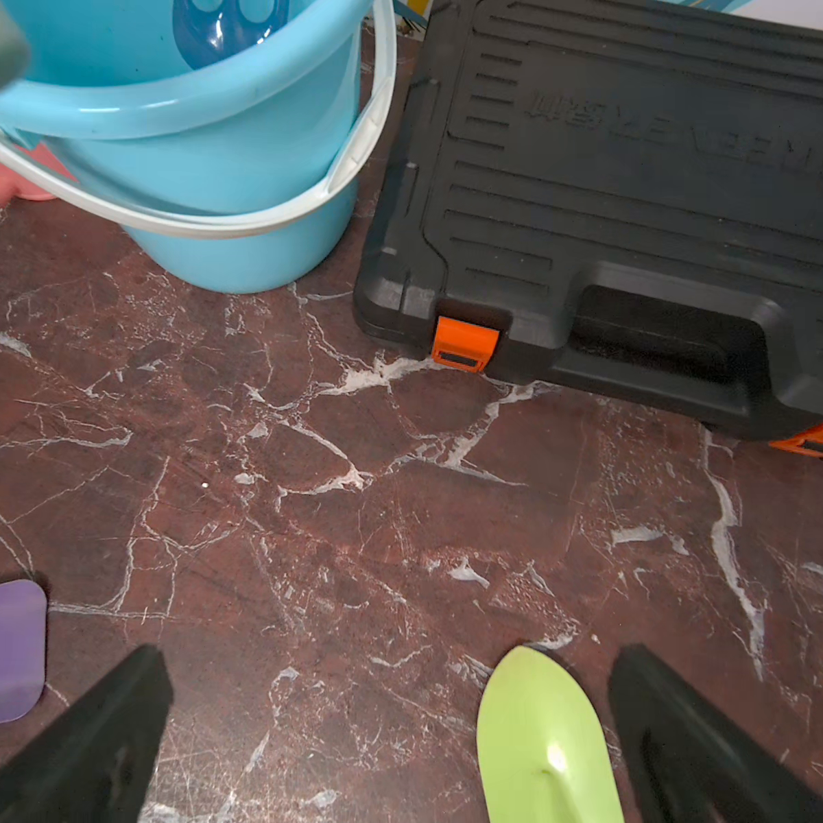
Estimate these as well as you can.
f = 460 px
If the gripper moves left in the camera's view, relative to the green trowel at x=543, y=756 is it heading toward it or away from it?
Away from it
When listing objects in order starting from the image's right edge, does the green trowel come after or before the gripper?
Before
